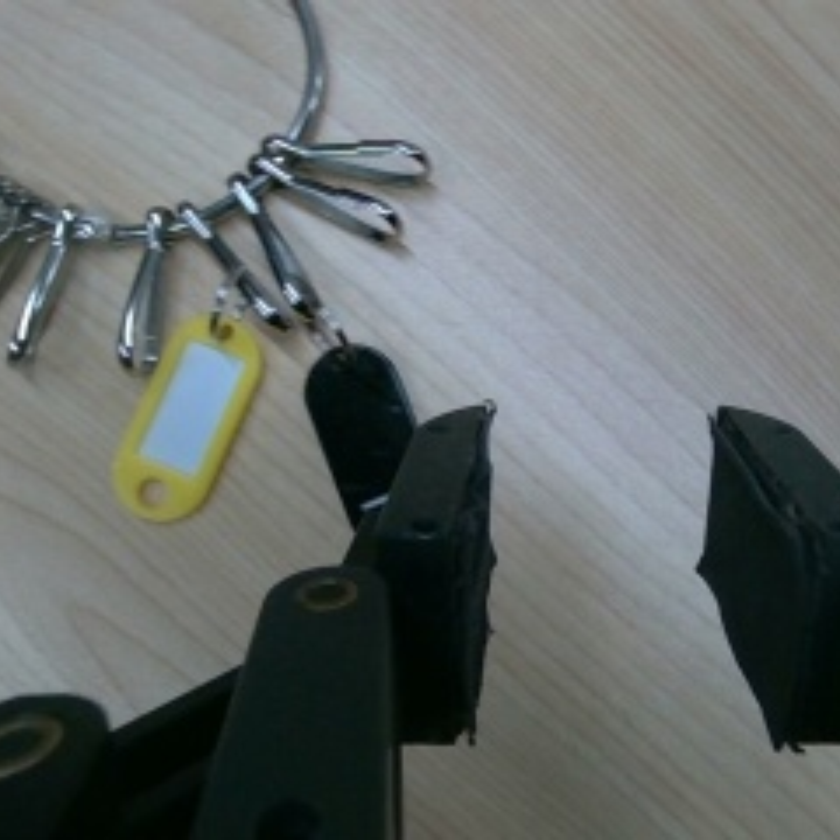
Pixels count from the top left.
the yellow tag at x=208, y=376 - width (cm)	2.1
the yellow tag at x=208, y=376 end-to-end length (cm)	4.7
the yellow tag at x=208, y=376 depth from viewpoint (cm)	16.8
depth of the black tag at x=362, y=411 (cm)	16.6
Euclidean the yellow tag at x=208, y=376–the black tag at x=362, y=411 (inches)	1.4
